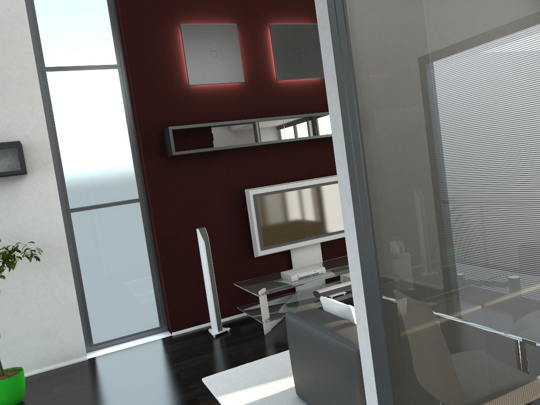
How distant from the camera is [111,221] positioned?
5.18m

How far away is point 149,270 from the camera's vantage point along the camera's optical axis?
5357 millimetres

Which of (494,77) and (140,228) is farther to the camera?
(140,228)

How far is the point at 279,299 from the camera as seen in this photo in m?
5.57

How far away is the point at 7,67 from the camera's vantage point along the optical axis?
456 cm

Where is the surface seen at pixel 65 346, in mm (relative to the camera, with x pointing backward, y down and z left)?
(-4799, 1475, 2097)

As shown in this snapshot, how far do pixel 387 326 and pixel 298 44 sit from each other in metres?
5.26

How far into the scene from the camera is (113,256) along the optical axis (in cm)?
519

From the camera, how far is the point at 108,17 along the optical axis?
202 inches

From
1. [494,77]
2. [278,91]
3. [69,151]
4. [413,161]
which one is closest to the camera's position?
[494,77]

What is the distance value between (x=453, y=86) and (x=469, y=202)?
20 cm

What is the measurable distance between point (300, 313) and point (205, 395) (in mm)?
1117

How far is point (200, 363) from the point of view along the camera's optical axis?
14.3ft

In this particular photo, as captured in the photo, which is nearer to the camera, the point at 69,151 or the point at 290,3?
the point at 69,151

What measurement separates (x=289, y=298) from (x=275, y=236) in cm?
76

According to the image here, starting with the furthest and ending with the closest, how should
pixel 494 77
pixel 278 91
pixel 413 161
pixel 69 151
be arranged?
pixel 278 91
pixel 69 151
pixel 413 161
pixel 494 77

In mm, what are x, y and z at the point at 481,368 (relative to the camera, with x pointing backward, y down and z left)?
(-830, 294, -375)

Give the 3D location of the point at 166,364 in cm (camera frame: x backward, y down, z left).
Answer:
(-444, 154, 98)

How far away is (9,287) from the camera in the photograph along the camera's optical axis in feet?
15.0

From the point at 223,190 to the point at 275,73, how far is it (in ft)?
5.21

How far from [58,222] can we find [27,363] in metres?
1.42

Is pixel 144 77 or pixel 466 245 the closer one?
pixel 466 245

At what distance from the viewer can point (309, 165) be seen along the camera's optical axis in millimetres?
5964
